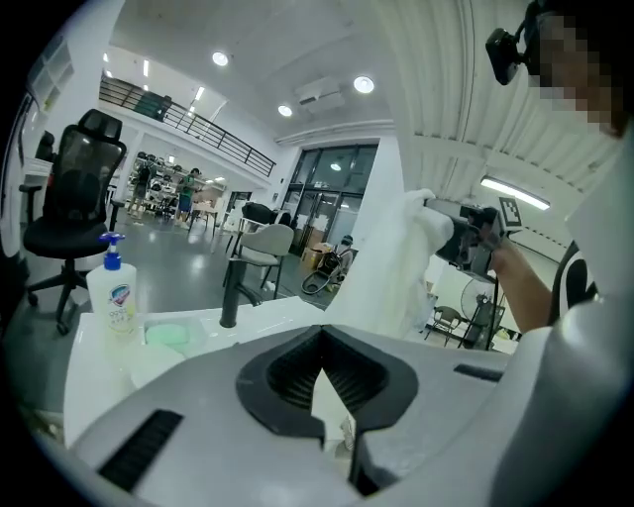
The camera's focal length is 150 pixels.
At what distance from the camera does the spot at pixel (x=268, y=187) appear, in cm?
approx. 654.3 centimeters
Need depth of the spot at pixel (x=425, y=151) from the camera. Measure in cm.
approx. 165.2 centimeters
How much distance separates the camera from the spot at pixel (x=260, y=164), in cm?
approx. 597.1 centimeters
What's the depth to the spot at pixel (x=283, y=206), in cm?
approx. 629.0 centimeters
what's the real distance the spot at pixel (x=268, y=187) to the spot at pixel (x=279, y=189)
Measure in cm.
approx. 84.5 centimeters
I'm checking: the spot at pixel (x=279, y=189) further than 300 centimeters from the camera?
yes
